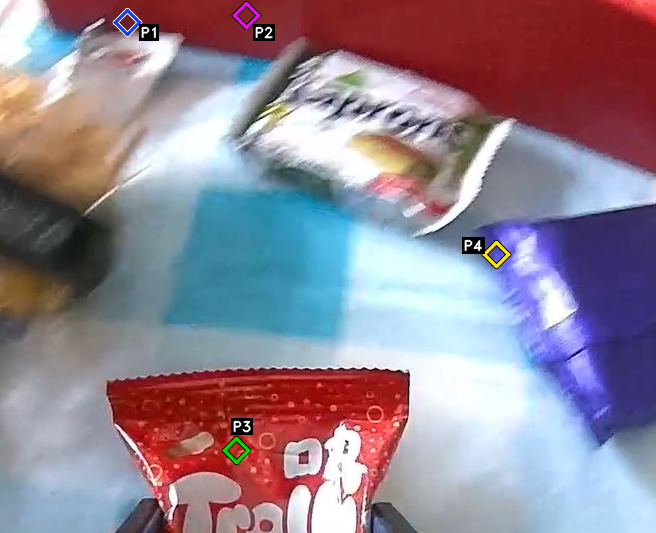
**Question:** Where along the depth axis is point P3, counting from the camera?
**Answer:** 13.2 centimeters

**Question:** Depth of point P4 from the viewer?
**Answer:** 18.7 centimeters

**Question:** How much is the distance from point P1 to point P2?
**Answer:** 5.8 centimeters

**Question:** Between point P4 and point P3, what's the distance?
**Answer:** 10.1 centimeters

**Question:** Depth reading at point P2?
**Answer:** 23.1 centimeters

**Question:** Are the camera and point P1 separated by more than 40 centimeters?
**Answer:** No

